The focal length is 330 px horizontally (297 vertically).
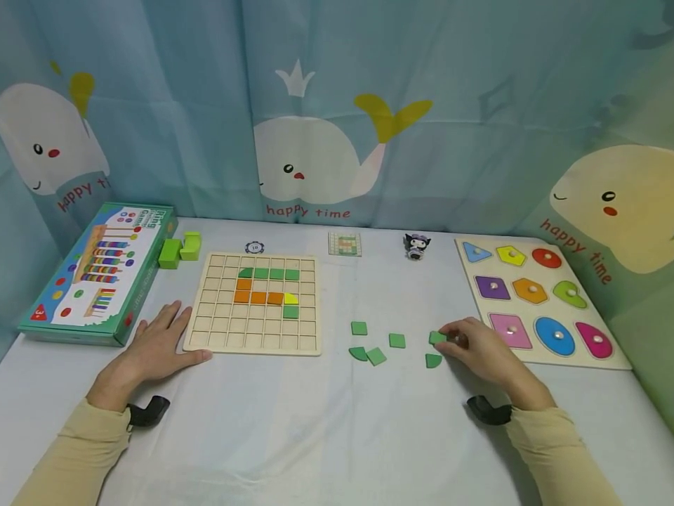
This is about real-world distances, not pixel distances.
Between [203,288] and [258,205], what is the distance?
22.1 centimetres

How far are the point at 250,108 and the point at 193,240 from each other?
31.0cm

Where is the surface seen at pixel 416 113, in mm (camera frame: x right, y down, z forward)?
(122, -243, 541)

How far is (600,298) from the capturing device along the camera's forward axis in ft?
2.323

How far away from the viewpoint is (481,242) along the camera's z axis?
0.784m

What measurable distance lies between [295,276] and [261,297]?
0.083m

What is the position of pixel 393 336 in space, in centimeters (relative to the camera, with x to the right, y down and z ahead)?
(9.4, 15.8, 58.7)

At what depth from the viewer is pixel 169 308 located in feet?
1.740

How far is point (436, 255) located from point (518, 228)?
0.813 ft

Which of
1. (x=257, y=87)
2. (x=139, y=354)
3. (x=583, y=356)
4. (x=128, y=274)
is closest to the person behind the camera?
(x=139, y=354)

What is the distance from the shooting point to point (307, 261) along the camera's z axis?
2.200ft

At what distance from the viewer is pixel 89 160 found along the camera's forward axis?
0.650m

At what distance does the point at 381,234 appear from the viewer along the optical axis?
2.499 feet

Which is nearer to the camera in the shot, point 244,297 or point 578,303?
point 244,297

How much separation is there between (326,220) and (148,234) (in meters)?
0.361

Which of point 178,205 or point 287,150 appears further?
point 178,205

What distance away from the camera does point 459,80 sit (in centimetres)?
51.2

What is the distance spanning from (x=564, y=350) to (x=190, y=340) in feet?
2.044

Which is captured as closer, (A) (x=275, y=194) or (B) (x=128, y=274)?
(B) (x=128, y=274)

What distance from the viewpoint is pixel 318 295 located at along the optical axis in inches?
24.23

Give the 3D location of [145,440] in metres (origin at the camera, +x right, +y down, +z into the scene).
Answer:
(-0.255, 0.278, 0.416)

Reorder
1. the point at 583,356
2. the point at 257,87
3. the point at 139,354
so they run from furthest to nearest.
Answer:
1. the point at 583,356
2. the point at 257,87
3. the point at 139,354

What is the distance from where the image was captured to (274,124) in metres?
0.514
